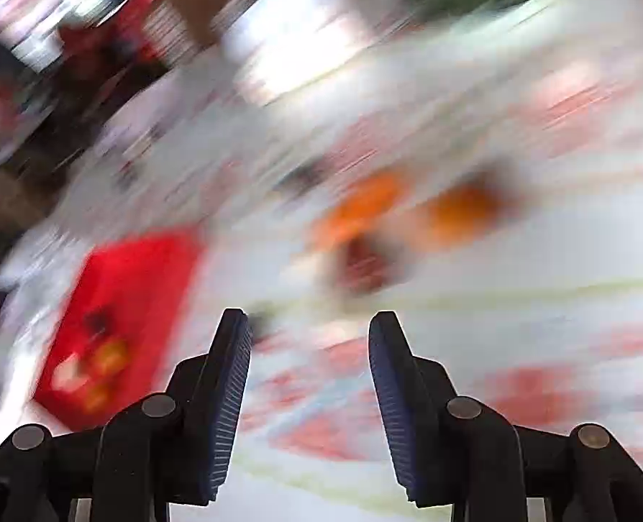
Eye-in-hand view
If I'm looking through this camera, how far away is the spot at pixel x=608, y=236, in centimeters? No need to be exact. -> 21 cm.
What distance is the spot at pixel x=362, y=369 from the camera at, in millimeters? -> 271 mm.
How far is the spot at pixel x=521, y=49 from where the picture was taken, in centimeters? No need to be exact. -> 32 cm.
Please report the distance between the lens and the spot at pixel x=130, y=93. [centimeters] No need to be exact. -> 332 cm.
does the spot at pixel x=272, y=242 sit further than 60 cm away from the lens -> No.
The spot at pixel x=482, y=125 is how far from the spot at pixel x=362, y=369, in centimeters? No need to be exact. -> 20 cm.
